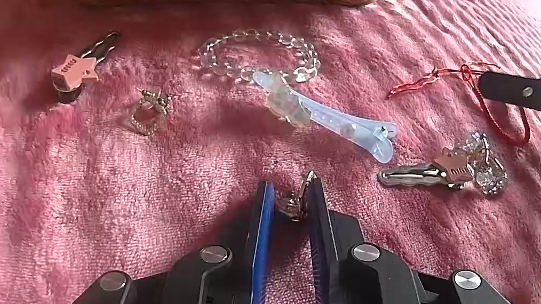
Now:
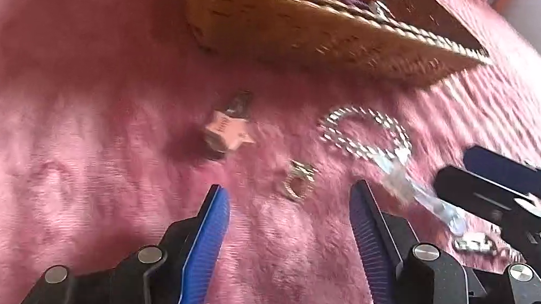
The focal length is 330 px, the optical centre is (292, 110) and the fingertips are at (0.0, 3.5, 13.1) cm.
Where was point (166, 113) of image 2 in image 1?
[32, 69]
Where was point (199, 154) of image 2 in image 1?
[53, 100]
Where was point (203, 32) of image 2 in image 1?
out of view
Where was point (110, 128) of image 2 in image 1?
out of view
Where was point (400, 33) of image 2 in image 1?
out of view
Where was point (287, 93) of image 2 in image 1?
[162, 29]
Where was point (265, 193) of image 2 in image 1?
[110, 129]
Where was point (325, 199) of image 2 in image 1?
[182, 130]
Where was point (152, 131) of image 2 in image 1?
[15, 87]
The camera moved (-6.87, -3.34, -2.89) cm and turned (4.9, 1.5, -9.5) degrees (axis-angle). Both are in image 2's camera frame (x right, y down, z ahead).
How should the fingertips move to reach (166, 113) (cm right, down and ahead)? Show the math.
Match in image 1: (32, 69)
Lens distortion: too large to triangulate
Estimated depth ≈ 15.6 cm
Right of the camera ≈ -6.3 cm
Down from the camera ≈ 0.2 cm
Offset = (right, down, depth) - fingertips = (-6.3, 0.2, 15.6) - (0.0, 3.5, 13.1) = (-6.3, -3.3, 2.5) cm
Between the fingers? no
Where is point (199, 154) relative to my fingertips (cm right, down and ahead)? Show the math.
Match in image 1: (53, 100)
Lens distortion: too large to triangulate
Estimated depth ≈ 14.9 cm
Right of the camera ≈ -4.3 cm
Down from the camera ≈ 2.1 cm
Offset = (right, down, depth) - fingertips = (-4.3, 2.1, 14.9) - (0.0, 3.5, 13.1) = (-4.3, -1.4, 1.8) cm
Between the fingers? no
